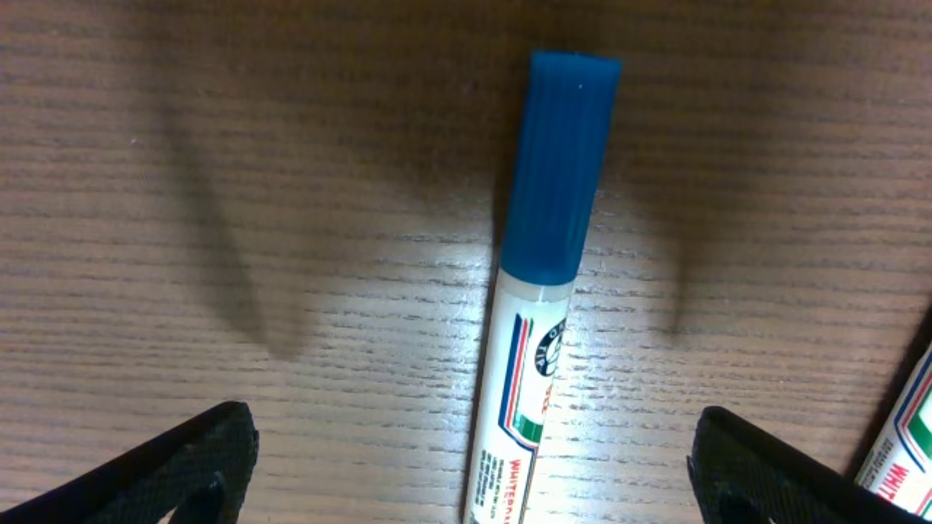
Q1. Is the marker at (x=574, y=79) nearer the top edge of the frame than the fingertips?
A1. Yes

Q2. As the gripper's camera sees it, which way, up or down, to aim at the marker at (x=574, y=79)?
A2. Up

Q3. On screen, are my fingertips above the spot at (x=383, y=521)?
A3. Yes

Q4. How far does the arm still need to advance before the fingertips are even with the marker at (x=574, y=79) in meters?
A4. Approx. 0.008 metres

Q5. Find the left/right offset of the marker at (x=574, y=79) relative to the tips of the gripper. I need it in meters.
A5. 0.017 metres right

